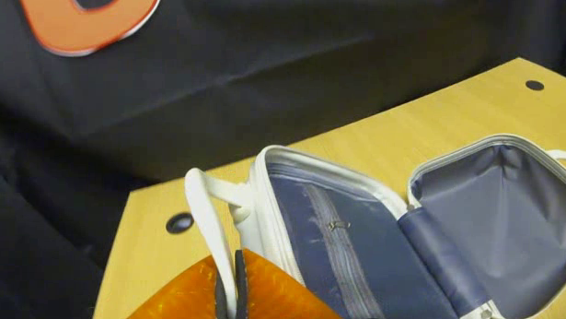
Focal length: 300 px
From this vantage point, how far off is the wooden table at pixel [456, 116]?
A) 50.2 cm
B) 28.9 cm
A
Is the spot at pixel [178, 202] in excess of 80 cm from the lens?
A) Yes
B) No
B
Say the depth of the spot at pixel [448, 210].
A) 32.7 cm
B) 63.5 cm
C) 239.1 cm
D) 123.2 cm
A
Looking at this photo, what's the depth of the spot at pixel [69, 117]?
A) 67.2 cm
B) 40.0 cm
B
How far away from the viewer does the spot at pixel [240, 127] sit?
A) 34.5 cm
B) 49.5 cm
C) 71.1 cm
B
For the spot at pixel [307, 150] and the spot at pixel [227, 8], whose distance to the camera is larger?
A) the spot at pixel [307, 150]
B) the spot at pixel [227, 8]
A
